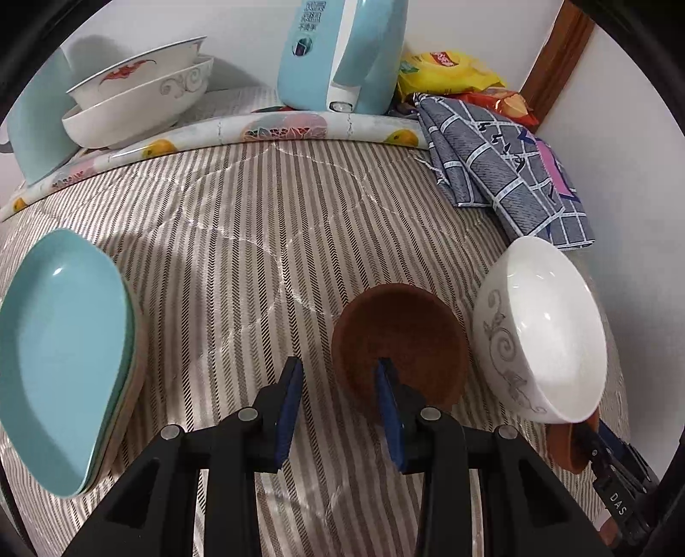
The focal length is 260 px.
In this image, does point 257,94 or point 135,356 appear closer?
point 135,356

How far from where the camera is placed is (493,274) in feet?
0.42

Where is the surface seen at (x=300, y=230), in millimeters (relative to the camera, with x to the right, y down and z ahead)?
(-26, -46, 176)

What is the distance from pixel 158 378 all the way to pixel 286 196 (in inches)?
6.06

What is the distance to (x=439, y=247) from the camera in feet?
0.64

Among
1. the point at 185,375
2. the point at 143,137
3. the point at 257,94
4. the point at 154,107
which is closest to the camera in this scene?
the point at 185,375

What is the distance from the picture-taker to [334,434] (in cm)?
12.4

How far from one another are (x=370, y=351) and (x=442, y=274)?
0.09 meters

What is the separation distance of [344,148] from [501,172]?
0.15m

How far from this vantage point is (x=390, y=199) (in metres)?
0.21

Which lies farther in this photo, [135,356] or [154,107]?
[154,107]

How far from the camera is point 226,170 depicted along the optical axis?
19.0 centimetres

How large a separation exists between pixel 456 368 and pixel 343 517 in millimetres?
100

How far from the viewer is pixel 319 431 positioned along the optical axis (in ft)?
0.40

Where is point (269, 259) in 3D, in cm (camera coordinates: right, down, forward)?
(-4.4, -2.5, 16.1)

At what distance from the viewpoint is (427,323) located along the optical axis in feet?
0.45

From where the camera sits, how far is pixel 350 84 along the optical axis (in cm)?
19.7
